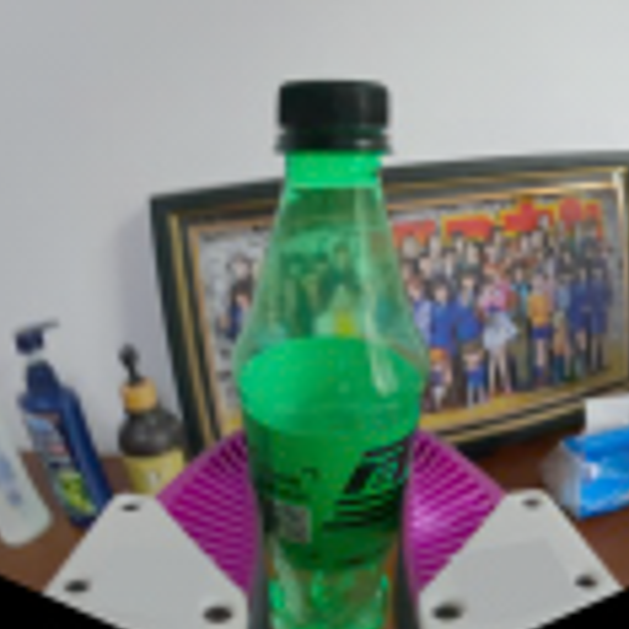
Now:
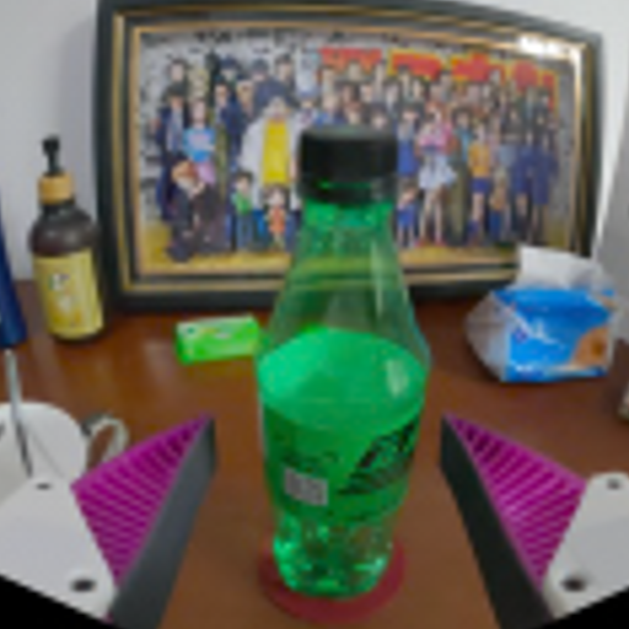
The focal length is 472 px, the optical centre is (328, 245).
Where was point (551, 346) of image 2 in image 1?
[619, 480]
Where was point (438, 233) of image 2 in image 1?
[506, 385]
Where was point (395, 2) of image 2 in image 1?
[440, 171]
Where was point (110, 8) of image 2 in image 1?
[162, 210]
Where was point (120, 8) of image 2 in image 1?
[173, 208]
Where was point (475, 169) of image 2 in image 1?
[535, 318]
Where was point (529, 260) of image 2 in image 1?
[594, 411]
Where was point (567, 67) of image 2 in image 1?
[609, 192]
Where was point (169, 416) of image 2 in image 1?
hidden
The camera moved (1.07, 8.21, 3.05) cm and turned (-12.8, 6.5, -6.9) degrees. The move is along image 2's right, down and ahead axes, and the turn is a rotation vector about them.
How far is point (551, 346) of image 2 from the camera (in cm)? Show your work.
Same point in image 1: (619, 480)
Lens distortion: too large to triangulate
Depth by eye ≈ 40.4 cm
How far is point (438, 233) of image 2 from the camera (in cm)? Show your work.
Same point in image 1: (506, 385)
Lens distortion: too large to triangulate
Depth by eye ≈ 54.6 cm
